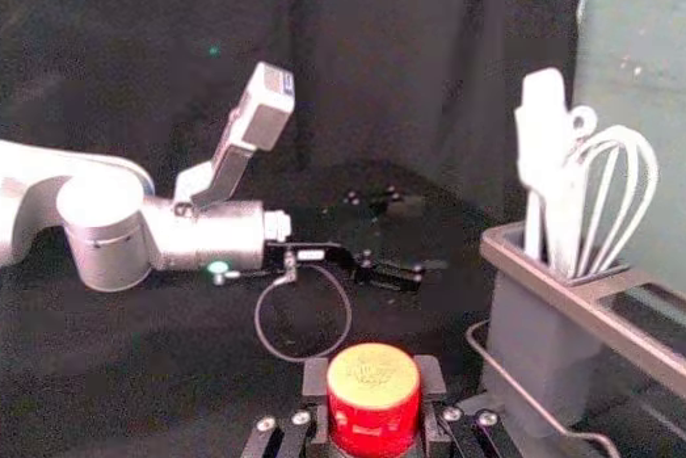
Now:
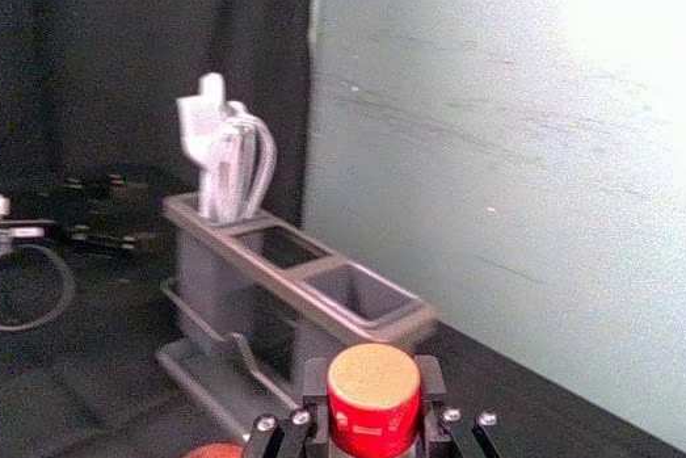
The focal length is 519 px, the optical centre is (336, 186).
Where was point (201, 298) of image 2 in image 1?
[526, 363]
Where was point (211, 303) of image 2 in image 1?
[544, 375]
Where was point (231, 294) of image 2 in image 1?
[571, 367]
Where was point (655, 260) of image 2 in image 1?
out of view
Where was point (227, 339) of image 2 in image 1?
[557, 419]
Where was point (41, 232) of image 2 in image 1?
[322, 255]
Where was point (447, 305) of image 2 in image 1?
out of view
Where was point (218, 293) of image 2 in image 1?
[555, 364]
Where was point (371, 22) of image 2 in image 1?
out of view
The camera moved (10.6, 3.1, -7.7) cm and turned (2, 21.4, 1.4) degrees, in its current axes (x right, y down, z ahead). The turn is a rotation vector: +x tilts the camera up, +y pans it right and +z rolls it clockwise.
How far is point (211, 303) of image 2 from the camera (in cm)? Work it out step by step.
Same point in image 1: (544, 375)
Lens distortion: small
With the camera's turn undone = (544, 375) rotated by (-2, -21.4, -1.4) degrees = (346, 379)
Disparity in x = 346 - 211 = 135 px
Pixels from centre = 346 - 336 = 10 px
Depth = (focal length · move right - pixels from centre · move ahead) / disparity = (519 · 10.6 - 10 · (-7.7)) / 135 = (5501.4 - (-77)) / 135 = 5578.4 / 135 = 41.3 cm
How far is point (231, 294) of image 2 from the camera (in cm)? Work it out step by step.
Same point in image 1: (571, 367)
Lens distortion: small
With the camera's turn undone = (571, 367) rotated by (-2, -21.4, -1.4) degrees = (368, 367)
Disparity in x = 368 - 231 = 137 px
Pixels from centre = 368 - 336 = 32 px
Depth = (focal length · move right - pixels from centre · move ahead) / disparity = (519 · 10.6 - 32 · (-7.7)) / 137 = (5501.4 - (-246.4)) / 137 = 5747.8 / 137 = 42.0 cm
